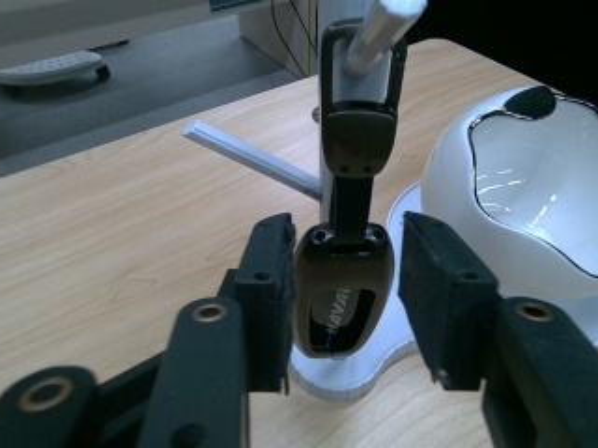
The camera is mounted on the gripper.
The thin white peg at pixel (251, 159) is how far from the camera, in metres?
0.137 m

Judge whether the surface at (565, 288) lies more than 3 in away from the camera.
Yes

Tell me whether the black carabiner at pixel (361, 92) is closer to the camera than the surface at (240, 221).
Yes

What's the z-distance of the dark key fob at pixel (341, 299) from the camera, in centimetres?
15.7 cm

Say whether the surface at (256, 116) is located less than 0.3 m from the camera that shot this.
No

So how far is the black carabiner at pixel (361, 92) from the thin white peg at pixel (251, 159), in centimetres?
4.7 cm

